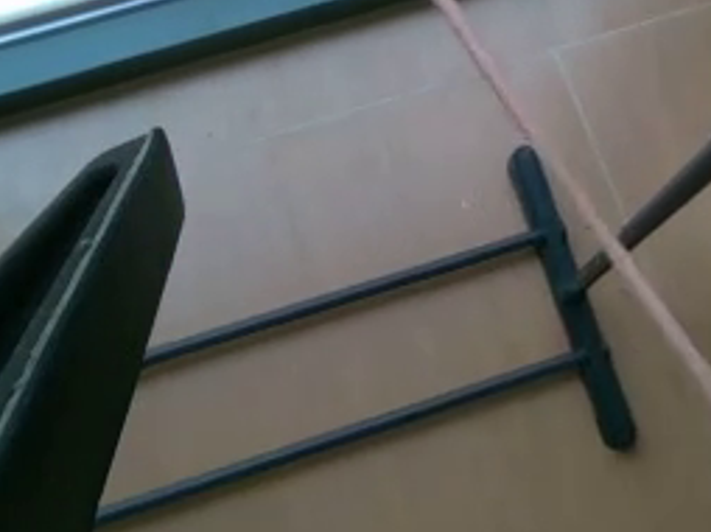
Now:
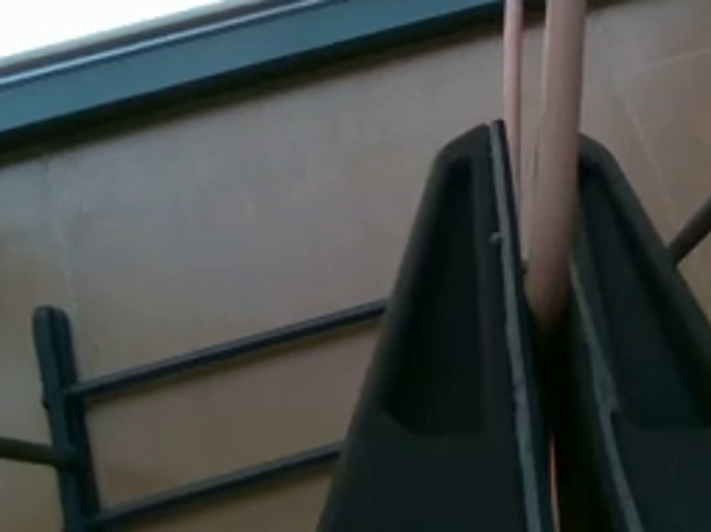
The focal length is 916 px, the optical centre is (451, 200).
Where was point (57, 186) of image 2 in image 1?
out of view
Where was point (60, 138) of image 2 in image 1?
out of view
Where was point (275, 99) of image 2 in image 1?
[190, 84]
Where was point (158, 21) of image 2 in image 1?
[57, 1]
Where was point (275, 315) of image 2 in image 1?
[195, 318]
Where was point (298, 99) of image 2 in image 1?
[214, 83]
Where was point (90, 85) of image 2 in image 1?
out of view
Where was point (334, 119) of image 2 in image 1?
[254, 104]
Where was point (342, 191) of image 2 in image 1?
[264, 183]
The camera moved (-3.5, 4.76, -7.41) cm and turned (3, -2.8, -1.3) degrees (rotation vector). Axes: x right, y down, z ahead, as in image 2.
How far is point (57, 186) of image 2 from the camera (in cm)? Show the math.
Same point in image 1: out of view, so can't triangulate
Estimated depth ≈ 128.1 cm
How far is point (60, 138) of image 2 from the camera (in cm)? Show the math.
Same point in image 1: out of view, so can't triangulate
Estimated depth ≈ 130.7 cm
